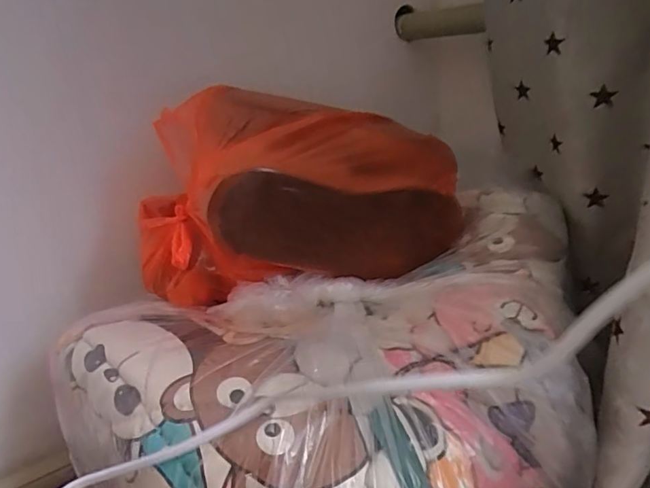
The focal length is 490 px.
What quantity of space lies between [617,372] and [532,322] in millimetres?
63

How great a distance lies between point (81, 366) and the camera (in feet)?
1.20

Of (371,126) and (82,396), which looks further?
(371,126)

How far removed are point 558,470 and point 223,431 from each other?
22.5cm

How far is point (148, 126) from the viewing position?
0.57 metres

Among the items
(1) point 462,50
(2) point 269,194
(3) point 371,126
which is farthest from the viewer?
(1) point 462,50

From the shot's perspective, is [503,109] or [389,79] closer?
[503,109]

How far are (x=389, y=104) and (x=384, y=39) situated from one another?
0.09 m

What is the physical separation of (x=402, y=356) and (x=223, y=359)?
5.01 inches

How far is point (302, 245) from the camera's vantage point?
0.38 meters

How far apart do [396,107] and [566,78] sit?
27.9cm

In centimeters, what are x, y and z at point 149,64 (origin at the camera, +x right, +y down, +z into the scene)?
(-16.5, -16.9, 45.4)

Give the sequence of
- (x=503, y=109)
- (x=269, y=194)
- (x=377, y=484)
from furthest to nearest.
(x=503, y=109) → (x=269, y=194) → (x=377, y=484)

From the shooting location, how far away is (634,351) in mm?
332

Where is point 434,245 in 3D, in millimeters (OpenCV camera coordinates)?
(97, 2, 443)

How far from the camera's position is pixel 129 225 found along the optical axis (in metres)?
0.63

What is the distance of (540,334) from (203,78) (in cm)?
38.8

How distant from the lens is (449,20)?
0.66 meters

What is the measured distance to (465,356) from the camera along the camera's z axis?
0.35 metres

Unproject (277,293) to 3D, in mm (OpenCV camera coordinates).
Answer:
(-35, 36, 355)

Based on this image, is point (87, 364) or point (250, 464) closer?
point (250, 464)

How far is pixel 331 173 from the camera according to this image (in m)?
0.38

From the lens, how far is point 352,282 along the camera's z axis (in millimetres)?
404
